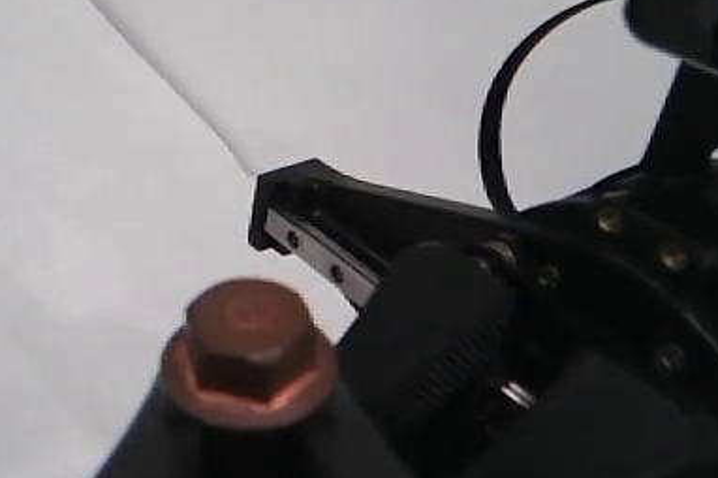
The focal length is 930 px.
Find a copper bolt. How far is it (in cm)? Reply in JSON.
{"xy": [252, 366], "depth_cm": 9.4}
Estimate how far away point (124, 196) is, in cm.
65.4
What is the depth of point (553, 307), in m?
0.18
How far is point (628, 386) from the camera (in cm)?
16.4
